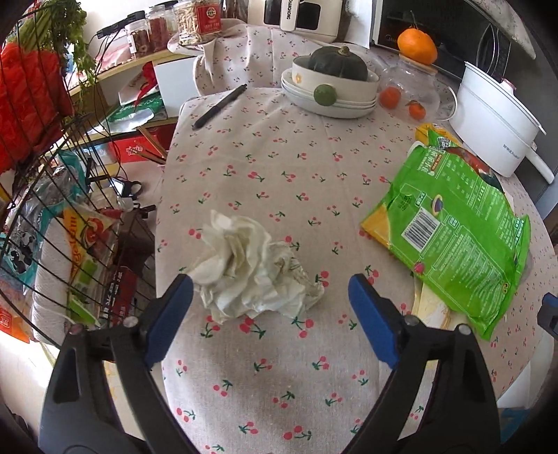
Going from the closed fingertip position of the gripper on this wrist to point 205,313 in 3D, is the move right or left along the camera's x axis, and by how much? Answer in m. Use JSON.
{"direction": "left", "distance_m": 0.045}

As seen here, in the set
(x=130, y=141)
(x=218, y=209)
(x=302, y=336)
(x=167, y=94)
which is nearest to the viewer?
(x=302, y=336)

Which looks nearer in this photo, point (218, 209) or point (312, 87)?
point (218, 209)

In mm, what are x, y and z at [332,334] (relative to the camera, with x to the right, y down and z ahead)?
(44, 80, 131)

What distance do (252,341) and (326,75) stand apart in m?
0.320

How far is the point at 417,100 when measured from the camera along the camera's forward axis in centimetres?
30.9

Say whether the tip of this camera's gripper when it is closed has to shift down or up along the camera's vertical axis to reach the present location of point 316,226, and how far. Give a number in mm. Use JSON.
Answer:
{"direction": "up", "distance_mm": 29}

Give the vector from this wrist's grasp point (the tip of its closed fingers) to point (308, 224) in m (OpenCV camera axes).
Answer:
(0.035, -0.031, 0.060)

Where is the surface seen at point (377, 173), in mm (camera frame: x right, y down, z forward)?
(131, -56, 234)

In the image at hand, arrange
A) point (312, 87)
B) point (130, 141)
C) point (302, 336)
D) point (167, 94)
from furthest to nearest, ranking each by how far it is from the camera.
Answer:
point (130, 141), point (167, 94), point (312, 87), point (302, 336)

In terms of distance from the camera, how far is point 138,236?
0.336 m

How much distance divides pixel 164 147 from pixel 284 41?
521 mm

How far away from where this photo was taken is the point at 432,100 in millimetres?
295

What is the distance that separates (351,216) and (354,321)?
0.100 m

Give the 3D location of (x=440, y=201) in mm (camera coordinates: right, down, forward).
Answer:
(151, -16, 145)

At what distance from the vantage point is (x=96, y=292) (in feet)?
0.712

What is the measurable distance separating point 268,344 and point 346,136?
0.907 feet

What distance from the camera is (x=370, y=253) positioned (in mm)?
174

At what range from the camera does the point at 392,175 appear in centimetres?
23.6

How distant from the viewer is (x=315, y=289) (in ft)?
0.448

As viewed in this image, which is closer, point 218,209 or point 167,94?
point 218,209

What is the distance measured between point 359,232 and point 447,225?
8.5 cm

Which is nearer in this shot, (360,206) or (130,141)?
(360,206)

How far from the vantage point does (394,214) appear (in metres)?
0.169

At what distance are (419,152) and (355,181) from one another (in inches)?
3.22

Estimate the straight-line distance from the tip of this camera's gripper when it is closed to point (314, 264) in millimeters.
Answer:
51

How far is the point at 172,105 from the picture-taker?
0.487 m
